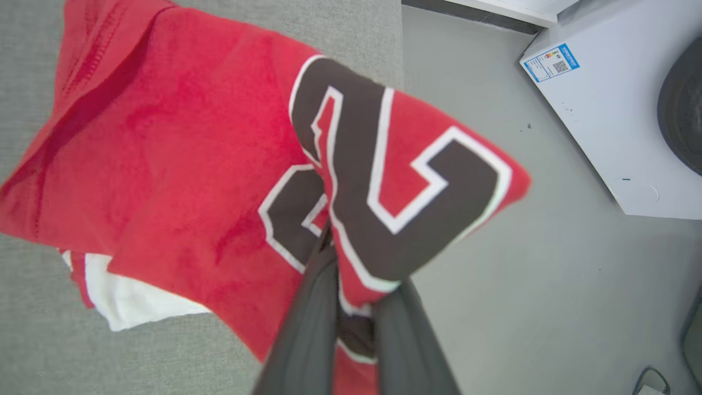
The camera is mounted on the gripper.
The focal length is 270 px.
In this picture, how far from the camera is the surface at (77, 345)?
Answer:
about 5.8 in
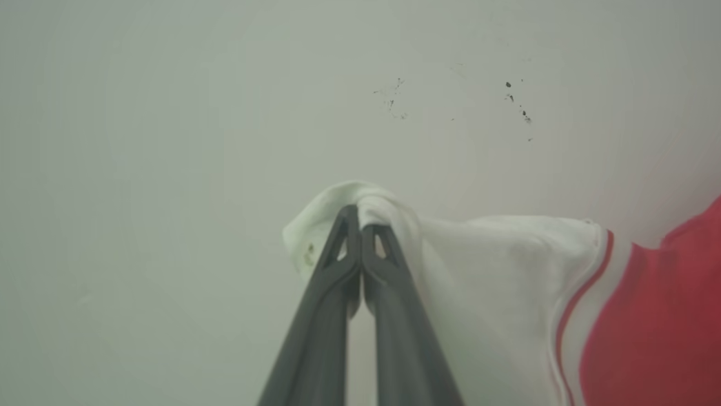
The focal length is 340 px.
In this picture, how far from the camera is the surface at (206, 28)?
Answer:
about 12.7 in
